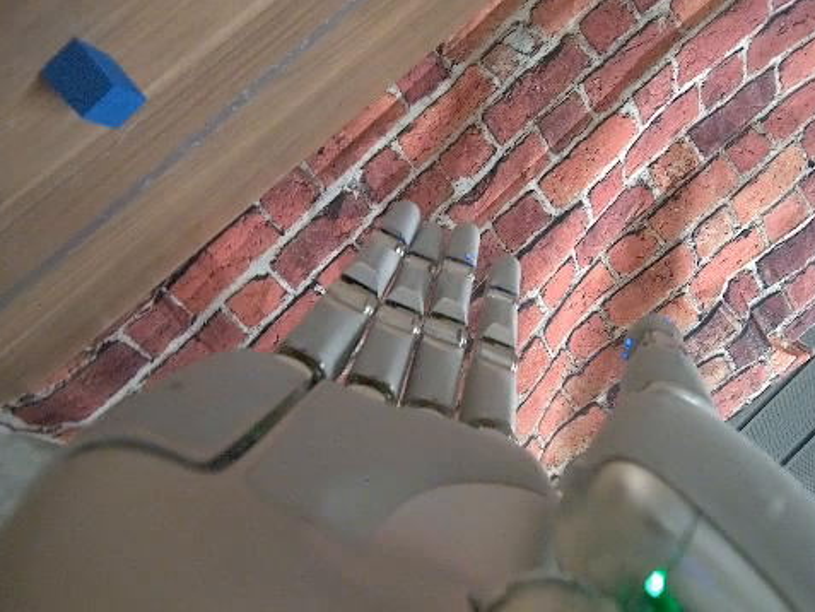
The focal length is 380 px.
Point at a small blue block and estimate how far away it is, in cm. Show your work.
Location: (93, 82)
Edges: (71, 109), (116, 62)
Apparent size = √((116 - 71)² + (109 - 62)²) = 65 px
Actual size ≈ 3.3 cm
Depth = focal length · actual size / apparent size = 380 · 3.3 / 65 = 19.3 cm
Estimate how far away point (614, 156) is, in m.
0.632
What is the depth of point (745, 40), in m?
0.662
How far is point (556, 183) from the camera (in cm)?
63.1
